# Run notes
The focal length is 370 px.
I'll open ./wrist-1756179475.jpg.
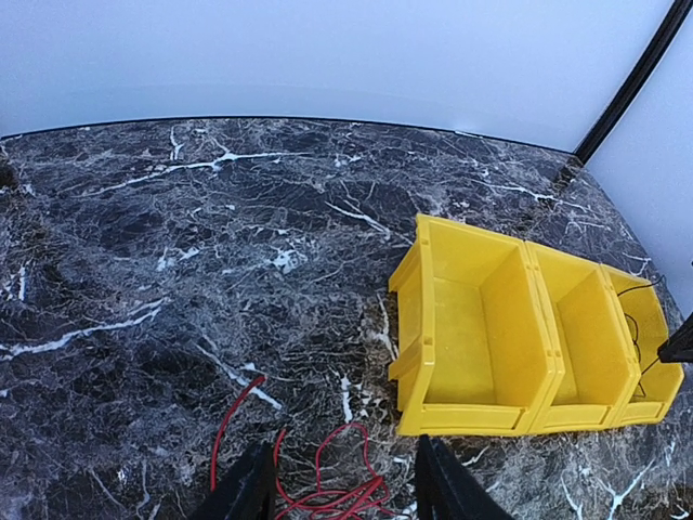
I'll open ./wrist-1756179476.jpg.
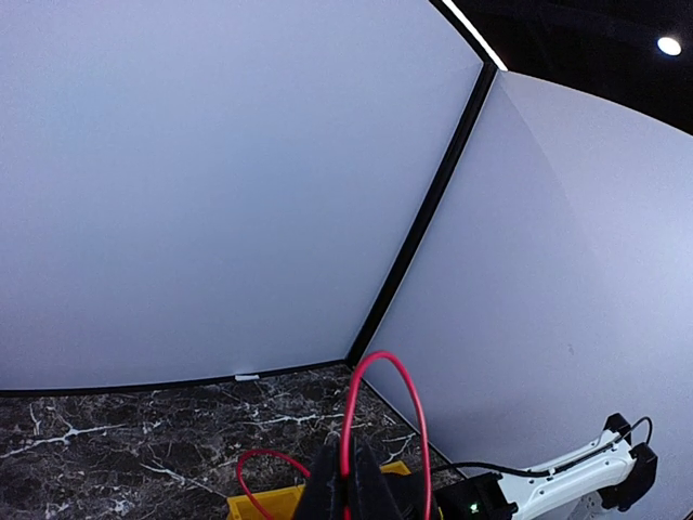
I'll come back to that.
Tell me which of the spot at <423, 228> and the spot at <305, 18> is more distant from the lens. The spot at <423, 228>.
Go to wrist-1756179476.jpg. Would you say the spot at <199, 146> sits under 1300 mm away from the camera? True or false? True.
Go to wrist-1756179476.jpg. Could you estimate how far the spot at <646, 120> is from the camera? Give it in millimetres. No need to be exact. 572 mm.
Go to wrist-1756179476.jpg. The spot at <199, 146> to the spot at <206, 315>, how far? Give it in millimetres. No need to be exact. 340 mm.
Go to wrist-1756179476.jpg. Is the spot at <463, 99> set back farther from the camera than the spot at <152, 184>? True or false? True.
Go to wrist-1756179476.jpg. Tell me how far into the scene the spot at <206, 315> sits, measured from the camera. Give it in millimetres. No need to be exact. 714 mm.
